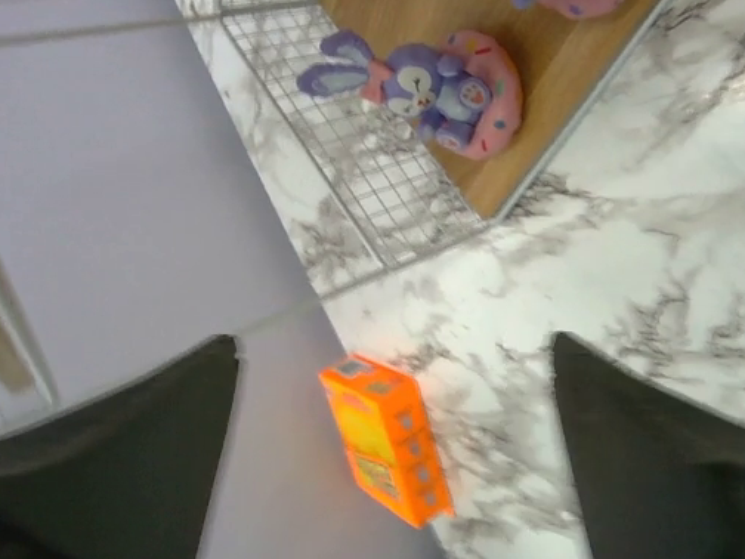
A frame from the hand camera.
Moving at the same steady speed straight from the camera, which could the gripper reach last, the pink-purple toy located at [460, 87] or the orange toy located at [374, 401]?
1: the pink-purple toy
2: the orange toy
2
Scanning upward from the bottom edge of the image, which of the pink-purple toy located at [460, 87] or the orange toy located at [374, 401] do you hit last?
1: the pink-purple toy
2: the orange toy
1
